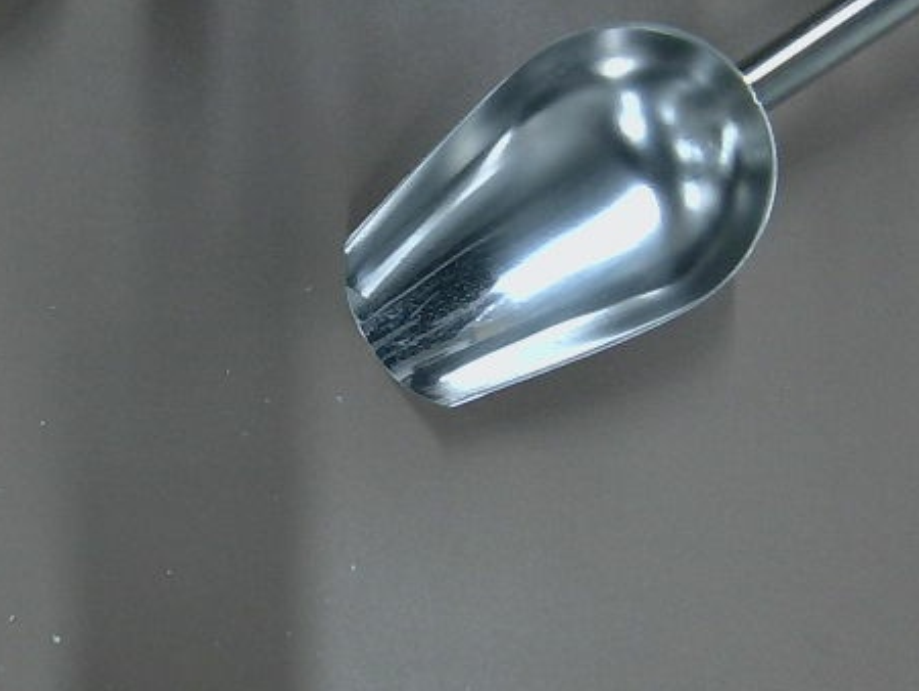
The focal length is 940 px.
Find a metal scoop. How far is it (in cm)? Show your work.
Position in the image: (570, 209)
Opposite edges: (632, 26), (734, 273)
Size in the image = sqrt((734 - 632)^2 + (273 - 26)^2) = 267 px
Actual size ≈ 8.6 cm
Distance = focal length * actual size / size in the image = 940 * 8.6 / 267 = 30.3 cm
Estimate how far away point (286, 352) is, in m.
0.351
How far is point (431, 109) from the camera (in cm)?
34.5
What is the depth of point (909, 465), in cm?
33.1
